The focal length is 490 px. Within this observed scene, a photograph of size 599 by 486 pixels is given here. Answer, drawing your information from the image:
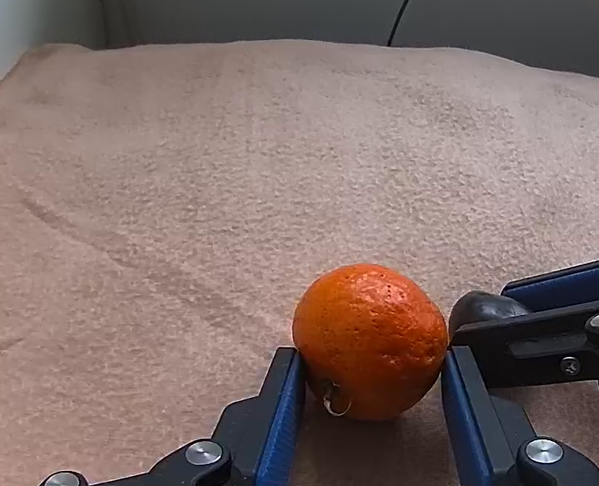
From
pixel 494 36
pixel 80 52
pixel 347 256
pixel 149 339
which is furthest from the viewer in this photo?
pixel 494 36

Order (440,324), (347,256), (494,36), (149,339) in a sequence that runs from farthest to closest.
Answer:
(494,36) > (347,256) > (149,339) > (440,324)

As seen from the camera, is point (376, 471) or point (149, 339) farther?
point (149, 339)

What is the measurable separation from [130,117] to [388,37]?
0.26m

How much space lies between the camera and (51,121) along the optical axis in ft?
0.69

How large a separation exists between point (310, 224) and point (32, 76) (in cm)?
19.8

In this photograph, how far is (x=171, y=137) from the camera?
20.5 centimetres

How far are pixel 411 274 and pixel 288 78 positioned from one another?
0.13 metres

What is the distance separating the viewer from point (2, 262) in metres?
0.16

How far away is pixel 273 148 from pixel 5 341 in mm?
129

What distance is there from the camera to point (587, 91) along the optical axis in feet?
0.82

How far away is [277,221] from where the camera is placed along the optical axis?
6.83 inches

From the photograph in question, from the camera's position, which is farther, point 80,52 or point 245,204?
point 80,52

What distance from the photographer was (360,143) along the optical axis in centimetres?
20.3

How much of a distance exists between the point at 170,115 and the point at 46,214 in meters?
0.08

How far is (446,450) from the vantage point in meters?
0.12

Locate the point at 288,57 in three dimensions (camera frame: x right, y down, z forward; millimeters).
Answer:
(-8, -102, 253)

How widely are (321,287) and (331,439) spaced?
41 millimetres

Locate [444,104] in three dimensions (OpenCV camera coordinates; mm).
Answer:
(71, -69, 225)

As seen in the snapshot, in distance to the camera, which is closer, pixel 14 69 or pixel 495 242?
pixel 495 242

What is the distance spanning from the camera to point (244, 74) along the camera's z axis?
0.24m

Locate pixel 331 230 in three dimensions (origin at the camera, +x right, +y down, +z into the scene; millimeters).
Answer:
(11, -4, 171)

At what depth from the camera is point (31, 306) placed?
0.15 m
